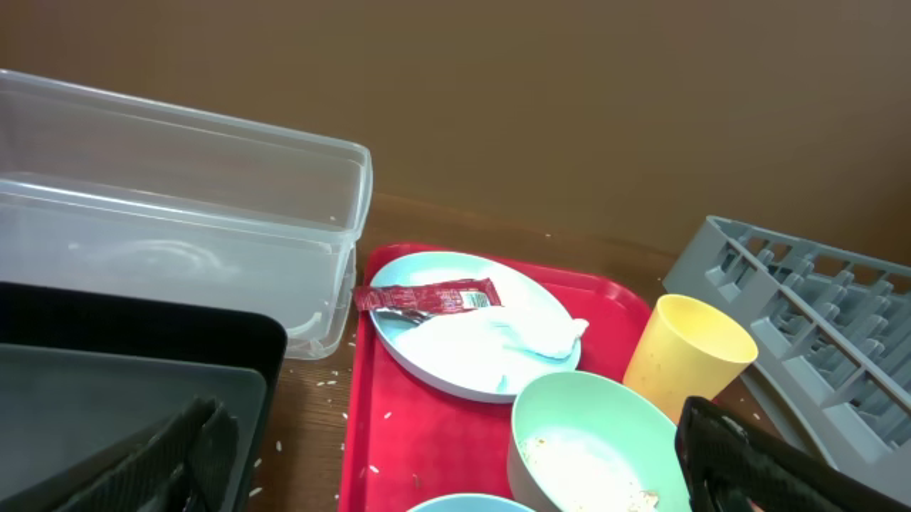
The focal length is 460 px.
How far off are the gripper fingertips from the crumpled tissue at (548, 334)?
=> About 0.315 m
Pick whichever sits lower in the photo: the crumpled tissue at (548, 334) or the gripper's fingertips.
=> The gripper's fingertips
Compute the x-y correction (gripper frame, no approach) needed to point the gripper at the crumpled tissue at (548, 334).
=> 0.080 m right, 0.163 m down
